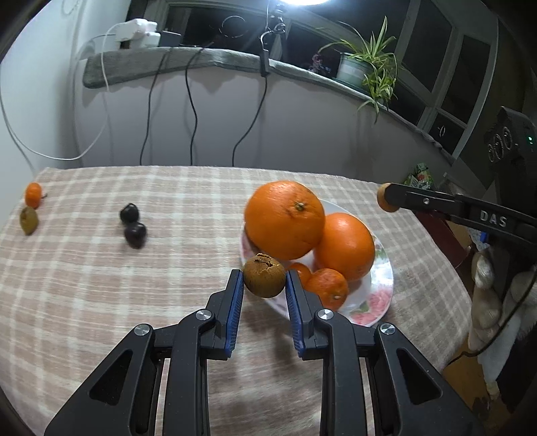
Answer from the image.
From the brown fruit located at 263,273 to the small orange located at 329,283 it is 7.4 cm.
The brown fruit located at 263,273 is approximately 2.6 cm in width.
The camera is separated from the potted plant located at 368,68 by 42.2 cm.
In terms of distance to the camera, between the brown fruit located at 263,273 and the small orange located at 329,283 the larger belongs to the small orange.
